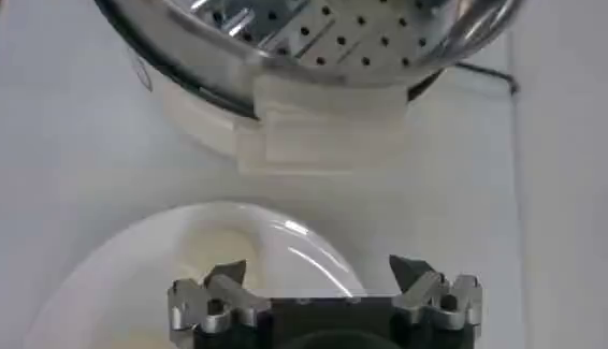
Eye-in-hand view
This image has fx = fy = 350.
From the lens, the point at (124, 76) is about 352 millimeters away.
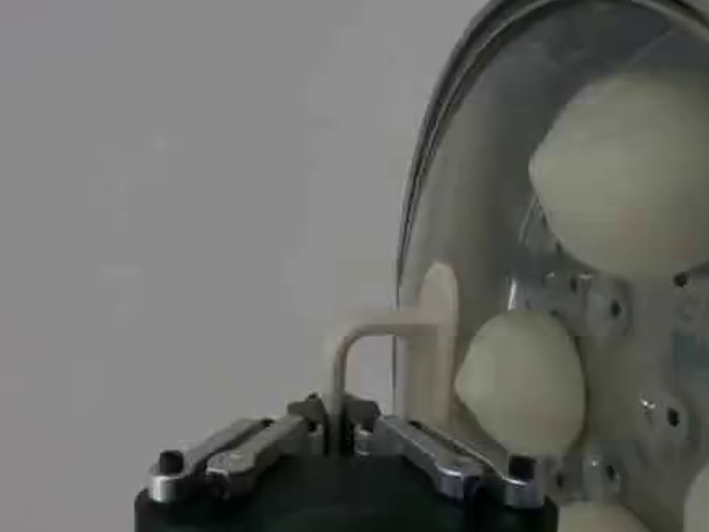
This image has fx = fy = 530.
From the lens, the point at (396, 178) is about 525 millimeters away.
